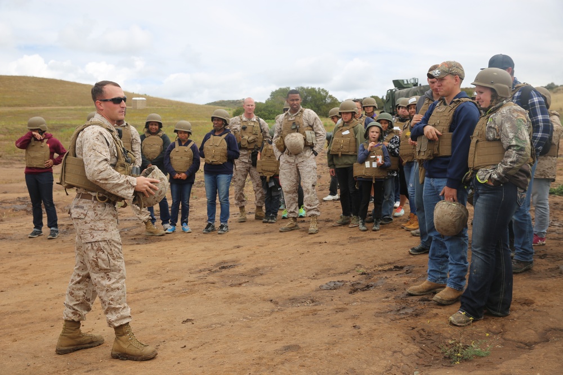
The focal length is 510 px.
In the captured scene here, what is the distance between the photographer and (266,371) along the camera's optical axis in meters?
3.99

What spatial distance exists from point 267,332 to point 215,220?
7086mm

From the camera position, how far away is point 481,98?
467cm

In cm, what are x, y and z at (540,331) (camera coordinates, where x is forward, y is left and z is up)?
(443, -225, -125)

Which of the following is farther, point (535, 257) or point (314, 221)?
point (314, 221)

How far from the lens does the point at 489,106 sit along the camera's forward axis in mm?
4676

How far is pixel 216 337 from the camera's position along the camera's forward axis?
4859mm

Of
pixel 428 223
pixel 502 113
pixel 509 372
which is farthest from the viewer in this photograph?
pixel 428 223

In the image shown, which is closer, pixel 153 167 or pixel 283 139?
pixel 153 167

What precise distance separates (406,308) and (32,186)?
801 cm

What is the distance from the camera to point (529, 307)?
4906 mm

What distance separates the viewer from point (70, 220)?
1225 cm

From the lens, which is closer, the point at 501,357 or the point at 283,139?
the point at 501,357

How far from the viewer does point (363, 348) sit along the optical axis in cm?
429

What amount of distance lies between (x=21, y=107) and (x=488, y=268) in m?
60.9

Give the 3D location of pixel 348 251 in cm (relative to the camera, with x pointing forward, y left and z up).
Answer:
(784, -102, -99)

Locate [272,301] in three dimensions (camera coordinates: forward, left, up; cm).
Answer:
(586, 11, -131)

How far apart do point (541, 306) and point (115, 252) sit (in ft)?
13.2

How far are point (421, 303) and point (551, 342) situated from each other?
1330mm

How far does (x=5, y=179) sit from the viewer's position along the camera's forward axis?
1909 centimetres

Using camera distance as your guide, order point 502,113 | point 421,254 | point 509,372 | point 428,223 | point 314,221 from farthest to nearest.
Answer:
1. point 314,221
2. point 421,254
3. point 428,223
4. point 502,113
5. point 509,372

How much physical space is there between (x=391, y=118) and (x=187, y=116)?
4950 cm

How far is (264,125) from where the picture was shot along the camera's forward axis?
10992mm
